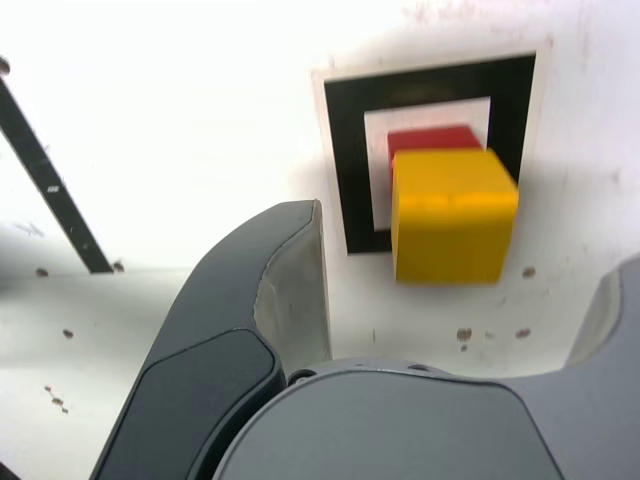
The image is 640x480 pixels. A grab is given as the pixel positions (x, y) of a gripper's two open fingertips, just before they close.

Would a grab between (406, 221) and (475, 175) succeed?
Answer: No

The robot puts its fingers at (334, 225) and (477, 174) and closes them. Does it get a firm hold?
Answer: No

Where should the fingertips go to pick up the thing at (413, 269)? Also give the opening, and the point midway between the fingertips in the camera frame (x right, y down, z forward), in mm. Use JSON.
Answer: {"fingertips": [[340, 200], [543, 210]], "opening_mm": 85, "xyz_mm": [52, -15, 165]}

